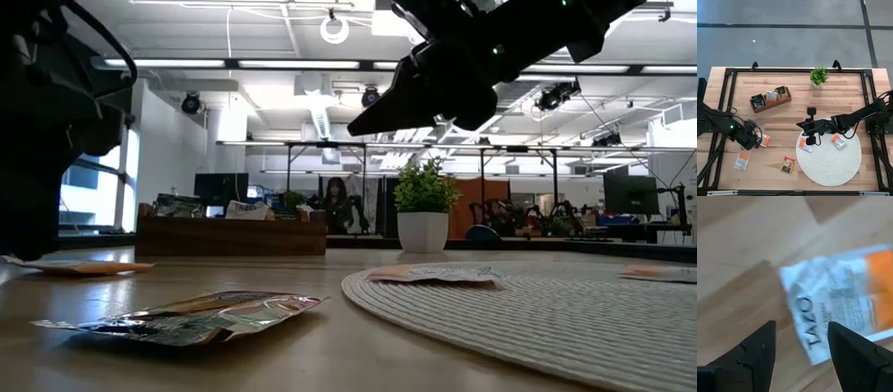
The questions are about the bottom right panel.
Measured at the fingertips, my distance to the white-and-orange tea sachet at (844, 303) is 3.6 cm.
